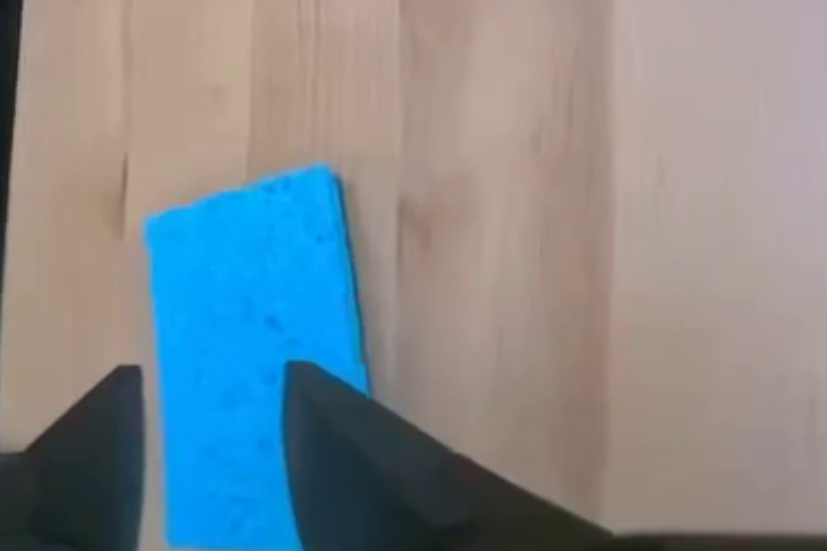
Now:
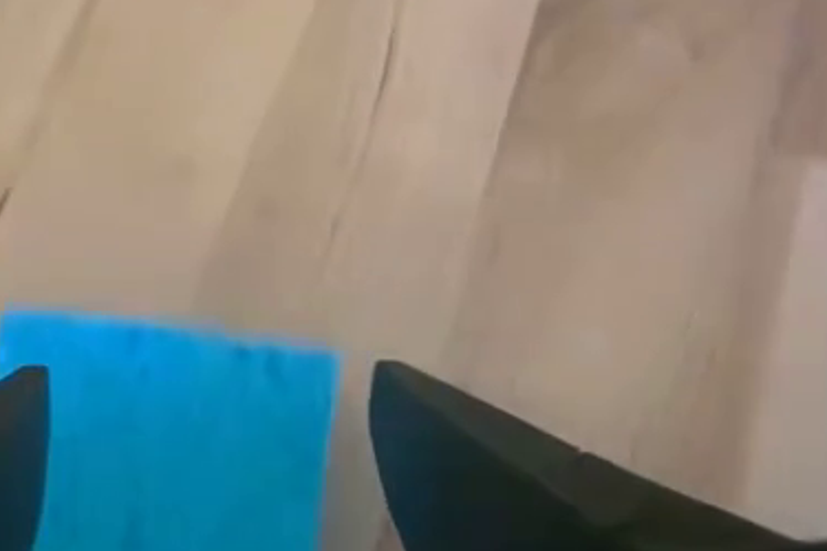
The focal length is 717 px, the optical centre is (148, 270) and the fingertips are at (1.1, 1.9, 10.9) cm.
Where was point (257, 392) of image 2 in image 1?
[285, 210]
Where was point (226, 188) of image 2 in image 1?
[244, 92]
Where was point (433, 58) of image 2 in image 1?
out of view
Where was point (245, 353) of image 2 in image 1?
[272, 187]
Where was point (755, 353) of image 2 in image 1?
[603, 43]
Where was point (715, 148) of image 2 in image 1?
out of view
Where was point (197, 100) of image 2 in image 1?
[209, 46]
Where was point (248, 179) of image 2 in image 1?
[255, 80]
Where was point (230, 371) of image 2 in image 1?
[266, 203]
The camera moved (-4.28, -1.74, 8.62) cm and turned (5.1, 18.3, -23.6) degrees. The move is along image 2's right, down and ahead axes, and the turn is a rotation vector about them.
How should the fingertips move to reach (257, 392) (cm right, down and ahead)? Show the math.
In image 1: (285, 210)
Lens distortion: small
Without the rotation = (285, 210) rotated by (-5.1, -18.3, 23.6) degrees = (59, 286)
Parallax in x = 59 − 257 = -198 px
Pixels from centre = 59 − 148 = -89 px
Depth = (focal length × move right − pixels from centre × move ahead) ÷ parallax = (717 × (-4.28) − (-89) × 8.62) ÷ (-198) = (-3068.76 − (-767.18)) ÷ (-198) = -2301.58 ÷ (-198) = 11.6 cm
Right of the camera = (x − centre x) × depth ÷ focal length = (257 − 148) × 11.6 ÷ 717 = 1.8 cm
Down from the camera = (y − centre y) × depth ÷ focal length = (392 − 270) × 11.6 ÷ 717 = 2.0 cm
Offset = (right, down, depth) − fingertips = (1.8, 2.0, 11.6) − (1.1, 1.9, 10.9) = (0.7, 0.1, 0.7) cm
Would closing now pinch that exact spot? maybe
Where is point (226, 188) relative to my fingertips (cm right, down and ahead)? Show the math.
In image 1: (244, 92)
Lens distortion: small
Without the rotation = (244, 92) rotated by (-5.1, -18.3, 23.6) degrees = (69, 164)
Parallax in x = 69 − 226 = -157 px
Pixels from centre = 69 − 148 = -79 px
Depth = (focal length × move right − pixels from centre × move ahead) ÷ parallax = (717 × (-4.28) − (-79) × 8.62) ÷ (-157) = (-3068.76 − (-680.98)) ÷ (-157) = -2387.78 ÷ (-157) = 15.2 cm
Right of the camera = (x − centre x) × depth ÷ focal length = (226 − 148) × 15.2 ÷ 717 = 1.7 cm
Down from the camera = (y − centre y) × depth ÷ focal length = (188 − 270) × 15.2 ÷ 717 = -1.7 cm
Offset = (right, down, depth) − fingertips = (1.7, -1.7, 15.2) − (1.1, 1.9, 10.9) = (0.6, -3.6, 4.3) cm
Would closing now pinch that exact spot? no
